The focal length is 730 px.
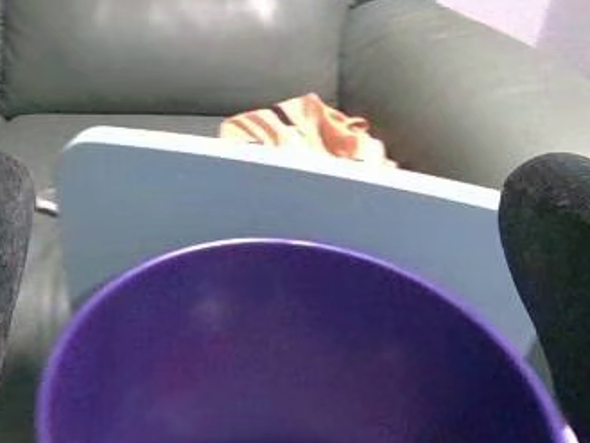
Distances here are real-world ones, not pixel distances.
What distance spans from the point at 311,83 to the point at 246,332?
0.601 metres

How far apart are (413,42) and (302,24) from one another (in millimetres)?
167

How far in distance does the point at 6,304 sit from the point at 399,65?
3.056 ft

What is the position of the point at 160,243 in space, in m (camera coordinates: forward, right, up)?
(0.548, -0.102, -0.016)

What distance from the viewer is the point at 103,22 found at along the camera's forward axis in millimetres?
983

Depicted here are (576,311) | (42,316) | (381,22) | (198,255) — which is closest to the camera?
(576,311)

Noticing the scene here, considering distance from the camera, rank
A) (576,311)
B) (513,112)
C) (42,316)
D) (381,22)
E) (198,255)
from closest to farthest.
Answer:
(576,311)
(198,255)
(42,316)
(513,112)
(381,22)

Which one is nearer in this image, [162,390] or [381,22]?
[162,390]

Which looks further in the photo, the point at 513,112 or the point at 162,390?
the point at 513,112

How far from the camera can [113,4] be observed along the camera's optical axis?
988 millimetres

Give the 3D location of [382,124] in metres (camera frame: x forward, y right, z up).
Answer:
(0.963, 0.113, 0.128)

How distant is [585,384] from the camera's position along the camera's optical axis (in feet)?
0.286

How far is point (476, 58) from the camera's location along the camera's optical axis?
0.929 metres

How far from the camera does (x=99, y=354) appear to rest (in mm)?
459

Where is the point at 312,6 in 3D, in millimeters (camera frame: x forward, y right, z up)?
(1062, 27, 320)

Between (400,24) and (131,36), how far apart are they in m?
0.385

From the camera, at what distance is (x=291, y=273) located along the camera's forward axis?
0.526 meters

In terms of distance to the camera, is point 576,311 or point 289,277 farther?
point 289,277

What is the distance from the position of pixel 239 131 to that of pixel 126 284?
0.484 m

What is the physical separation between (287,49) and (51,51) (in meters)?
0.341

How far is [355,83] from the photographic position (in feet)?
3.418

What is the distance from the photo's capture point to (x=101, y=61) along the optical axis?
3.237ft

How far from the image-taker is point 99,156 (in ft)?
1.696
